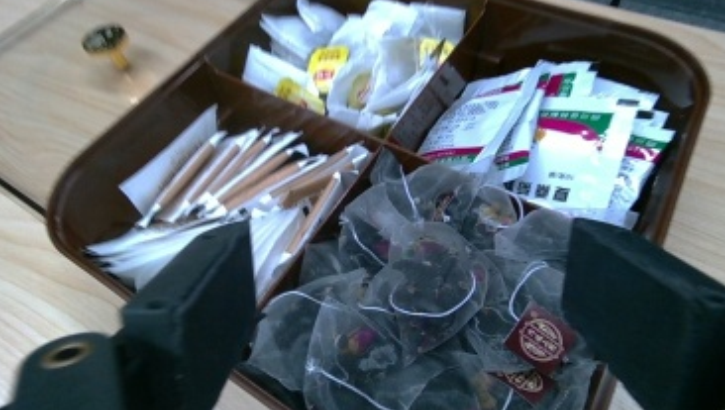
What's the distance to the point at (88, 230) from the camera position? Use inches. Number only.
8.6

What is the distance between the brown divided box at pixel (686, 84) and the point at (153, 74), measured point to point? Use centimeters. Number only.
36.0

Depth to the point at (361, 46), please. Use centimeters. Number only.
25.3

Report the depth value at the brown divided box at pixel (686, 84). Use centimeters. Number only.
22.5

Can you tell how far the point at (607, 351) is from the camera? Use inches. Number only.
3.2

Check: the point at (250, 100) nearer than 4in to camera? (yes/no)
no

